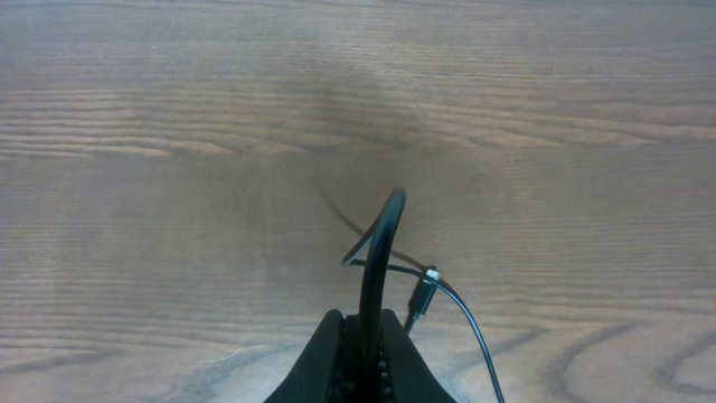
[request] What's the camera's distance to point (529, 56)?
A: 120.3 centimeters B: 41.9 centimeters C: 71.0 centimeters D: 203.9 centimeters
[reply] B
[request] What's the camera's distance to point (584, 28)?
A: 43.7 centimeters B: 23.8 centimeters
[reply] A
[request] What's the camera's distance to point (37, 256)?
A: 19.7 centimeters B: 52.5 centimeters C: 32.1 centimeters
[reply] C
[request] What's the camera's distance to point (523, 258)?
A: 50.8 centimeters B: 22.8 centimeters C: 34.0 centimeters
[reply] C
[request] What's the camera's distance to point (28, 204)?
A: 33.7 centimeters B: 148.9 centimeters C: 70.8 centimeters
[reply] A
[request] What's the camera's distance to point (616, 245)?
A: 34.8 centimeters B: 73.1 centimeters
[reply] A
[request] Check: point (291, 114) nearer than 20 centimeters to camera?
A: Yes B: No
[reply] B
